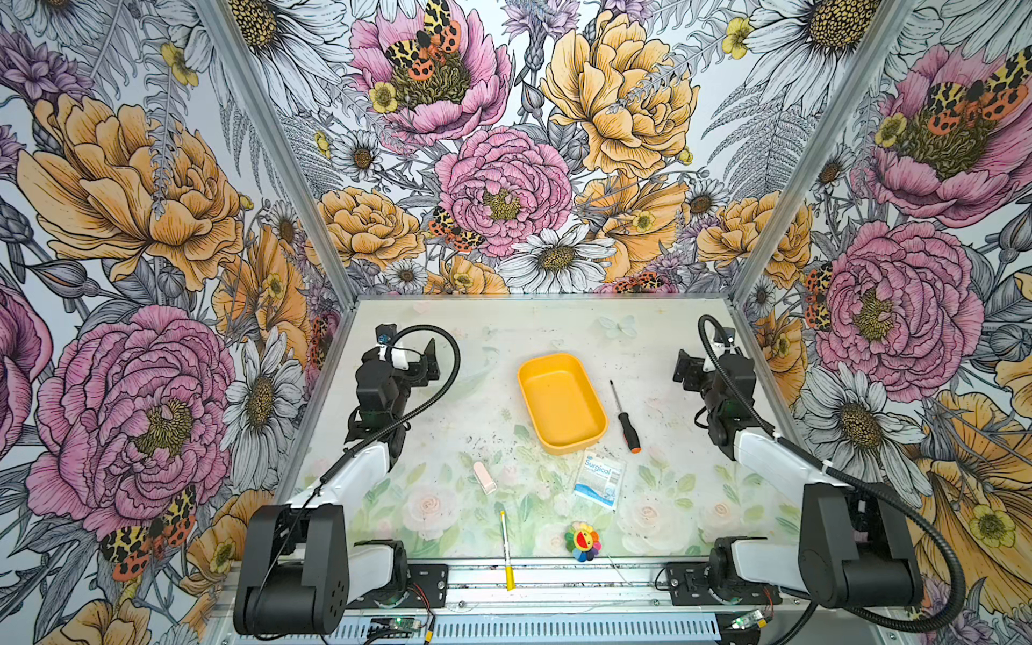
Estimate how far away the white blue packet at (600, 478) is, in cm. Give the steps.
Edge pixels: (594, 502), (606, 455)
Real size ≈ 10.4 cm
Size in pixels = sqrt((606 - 594)^2 + (502 - 455)^2) = 49 px
Focal length ≈ 410 px
Depth = focal length * real size / size in pixels = 410 * 10.4 / 49 = 87.0 cm
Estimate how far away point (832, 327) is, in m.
0.903
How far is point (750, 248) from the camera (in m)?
1.156
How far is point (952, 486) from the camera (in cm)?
65.1
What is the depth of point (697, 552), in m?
0.792
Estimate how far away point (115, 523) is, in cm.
56.3
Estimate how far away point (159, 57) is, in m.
0.627
